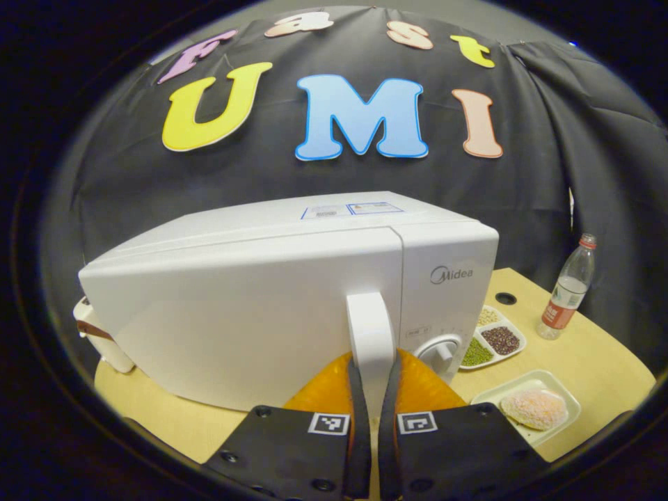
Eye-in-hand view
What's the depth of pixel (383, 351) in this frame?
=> Looks like 10.3 cm.
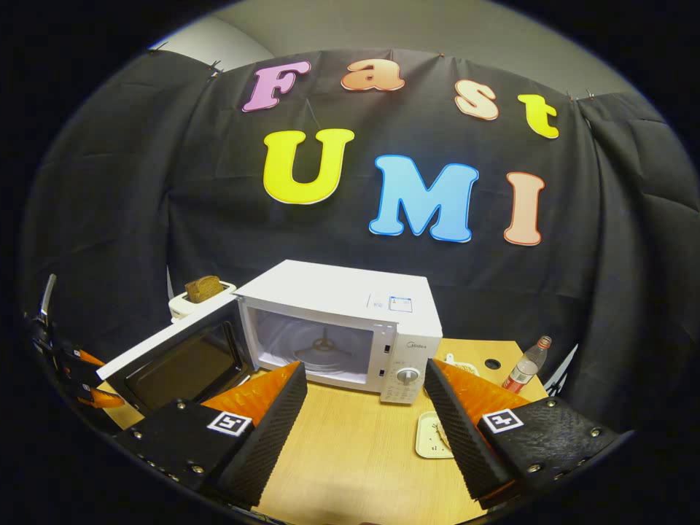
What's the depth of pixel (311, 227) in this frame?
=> Looks like 75.8 cm.
